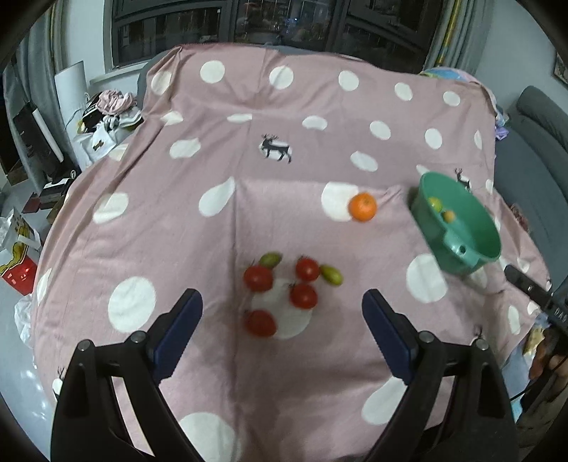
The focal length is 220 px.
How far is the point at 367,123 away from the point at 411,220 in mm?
389

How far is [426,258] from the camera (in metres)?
0.264

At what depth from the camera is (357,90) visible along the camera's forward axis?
52.7cm

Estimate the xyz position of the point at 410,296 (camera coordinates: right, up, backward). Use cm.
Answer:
(16.6, -8.4, -24.4)

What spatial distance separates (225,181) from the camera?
1.110ft

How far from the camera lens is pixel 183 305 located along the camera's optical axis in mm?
88

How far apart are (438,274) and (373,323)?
9.04 inches

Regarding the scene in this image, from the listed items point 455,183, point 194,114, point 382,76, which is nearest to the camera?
point 455,183

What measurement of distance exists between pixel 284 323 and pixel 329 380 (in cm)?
7.8

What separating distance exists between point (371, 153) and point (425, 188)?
0.177 metres

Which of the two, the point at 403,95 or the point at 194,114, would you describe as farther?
the point at 403,95

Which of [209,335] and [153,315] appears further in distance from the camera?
[153,315]

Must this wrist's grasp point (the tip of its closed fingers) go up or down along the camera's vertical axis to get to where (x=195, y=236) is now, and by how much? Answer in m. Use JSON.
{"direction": "up", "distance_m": 0.030}

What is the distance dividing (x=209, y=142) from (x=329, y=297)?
1.215 ft

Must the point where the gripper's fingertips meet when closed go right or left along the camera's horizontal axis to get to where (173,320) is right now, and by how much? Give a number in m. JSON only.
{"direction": "left", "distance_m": 0.046}

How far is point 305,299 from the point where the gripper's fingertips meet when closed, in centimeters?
9.8

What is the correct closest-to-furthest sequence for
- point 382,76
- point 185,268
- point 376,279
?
point 185,268
point 376,279
point 382,76

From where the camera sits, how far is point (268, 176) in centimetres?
34.0

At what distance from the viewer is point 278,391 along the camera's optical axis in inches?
6.34

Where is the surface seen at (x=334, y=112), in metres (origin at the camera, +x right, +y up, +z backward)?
(0.143, 0.343, -0.544)

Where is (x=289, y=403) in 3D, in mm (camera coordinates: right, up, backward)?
(5, -152, -150)

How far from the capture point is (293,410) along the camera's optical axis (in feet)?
0.478

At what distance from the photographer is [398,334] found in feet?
0.228

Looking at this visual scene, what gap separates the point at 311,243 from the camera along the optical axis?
0.962 ft

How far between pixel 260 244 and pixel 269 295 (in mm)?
68

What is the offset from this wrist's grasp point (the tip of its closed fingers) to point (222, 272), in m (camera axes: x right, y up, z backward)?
(-0.064, -0.006, -0.086)

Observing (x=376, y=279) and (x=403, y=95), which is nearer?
(x=376, y=279)
